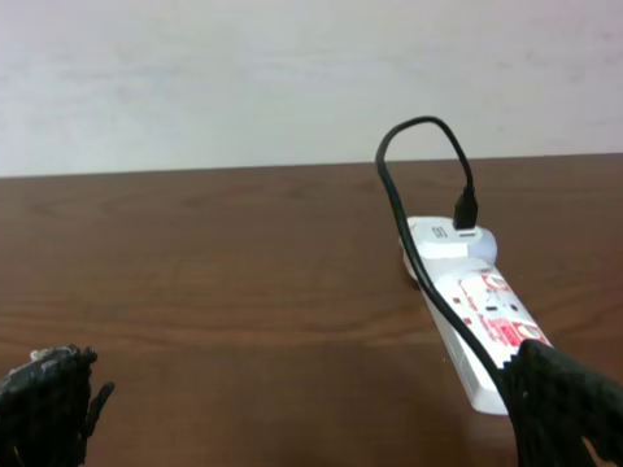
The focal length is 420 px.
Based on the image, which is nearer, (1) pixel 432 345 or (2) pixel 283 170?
(1) pixel 432 345

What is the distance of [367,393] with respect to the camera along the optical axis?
0.939 feet

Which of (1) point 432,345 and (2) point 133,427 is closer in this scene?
(2) point 133,427

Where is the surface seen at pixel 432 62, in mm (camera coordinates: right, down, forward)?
(156, -221, 549)

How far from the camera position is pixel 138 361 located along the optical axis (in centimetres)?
31.1

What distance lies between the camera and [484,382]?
268 mm

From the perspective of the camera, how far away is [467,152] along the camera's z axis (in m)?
0.617

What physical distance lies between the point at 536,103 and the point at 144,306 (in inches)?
21.89

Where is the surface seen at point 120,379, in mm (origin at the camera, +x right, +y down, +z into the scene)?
(-138, 105, 297)

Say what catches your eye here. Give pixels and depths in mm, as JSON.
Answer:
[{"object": "socket", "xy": [476, 305], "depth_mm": 322}, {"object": "black plug", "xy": [466, 221], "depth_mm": 349}]

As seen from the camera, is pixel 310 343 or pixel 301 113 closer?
pixel 310 343

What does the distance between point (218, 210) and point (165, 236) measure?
75mm

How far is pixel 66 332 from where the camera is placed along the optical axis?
337 millimetres

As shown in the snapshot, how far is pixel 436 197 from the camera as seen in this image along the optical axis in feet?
1.713

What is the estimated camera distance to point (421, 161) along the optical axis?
24.29 inches

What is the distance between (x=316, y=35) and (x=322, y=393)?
43.0cm

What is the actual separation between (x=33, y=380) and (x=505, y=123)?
0.638 m

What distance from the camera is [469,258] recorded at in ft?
1.101
